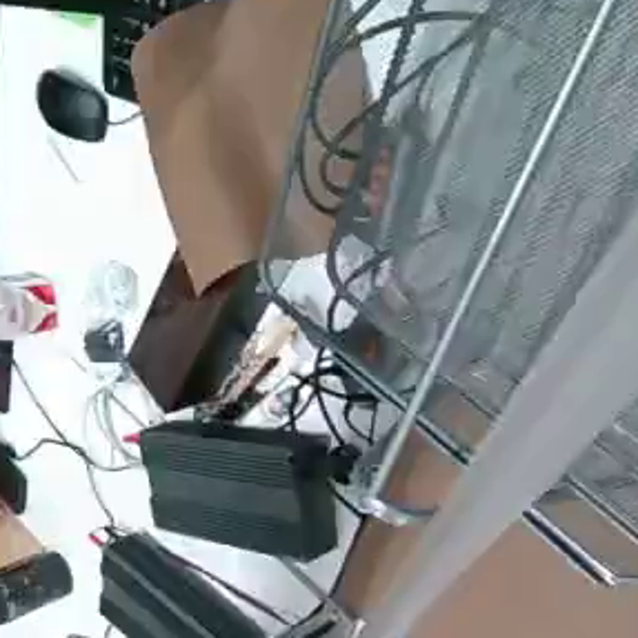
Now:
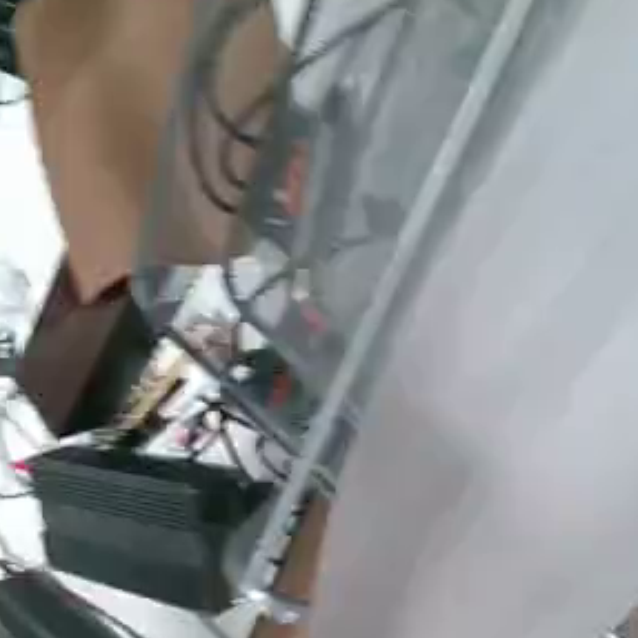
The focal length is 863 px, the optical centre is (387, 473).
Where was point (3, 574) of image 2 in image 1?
[109, 538]
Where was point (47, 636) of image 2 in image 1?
[152, 589]
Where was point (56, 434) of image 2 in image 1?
[164, 410]
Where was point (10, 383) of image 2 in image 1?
[119, 367]
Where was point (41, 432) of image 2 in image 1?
[147, 410]
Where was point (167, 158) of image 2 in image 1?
[289, 173]
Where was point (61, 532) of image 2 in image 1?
[167, 495]
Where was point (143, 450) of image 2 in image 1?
[240, 421]
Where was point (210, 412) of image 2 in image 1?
[302, 386]
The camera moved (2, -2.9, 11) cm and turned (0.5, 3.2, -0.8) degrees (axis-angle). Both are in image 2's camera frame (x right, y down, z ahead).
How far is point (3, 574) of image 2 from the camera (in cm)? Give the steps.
Same point in image 1: (109, 538)
Lens distortion: small
With the camera's turn undone = (109, 538) rotated by (-0.5, -3.2, 0.8) degrees = (54, 543)
Parallax in x = 54 - 3 = 51 px
Pixels from centre = 54 - 387 = -333 px
Depth = (focal length × move right - pixels from centre × move ahead) / parallax = (863 × 2 - (-333) × 11) / 51 = (1726 - (-3663)) / 51 = 5389 / 51 = 105.7 cm
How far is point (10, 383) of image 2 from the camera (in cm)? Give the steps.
Same point in image 1: (119, 367)
Lens distortion: small
With the camera's turn undone = (119, 367) rotated by (-0.5, -3.2, 0.8) degrees = (67, 369)
Parallax in x = 67 - 10 = 57 px
Pixels from centre = 67 - 387 = -320 px
Depth = (focal length × move right - pixels from centre × move ahead) / parallax = (863 × 2 - (-320) × 11) / 57 = (1726 - (-3520)) / 57 = 5246 / 57 = 92.0 cm
